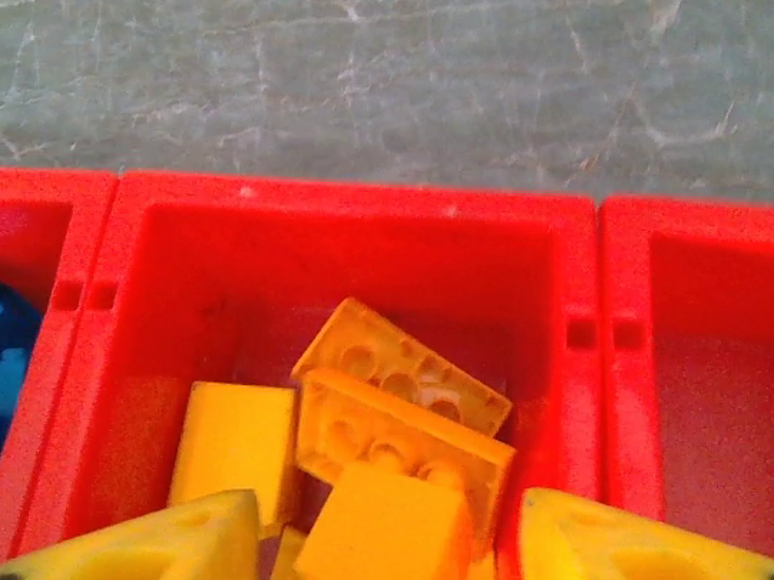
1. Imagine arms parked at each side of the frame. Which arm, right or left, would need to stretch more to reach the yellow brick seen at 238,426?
right
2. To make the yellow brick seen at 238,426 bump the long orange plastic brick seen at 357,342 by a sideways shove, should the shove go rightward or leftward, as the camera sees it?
rightward
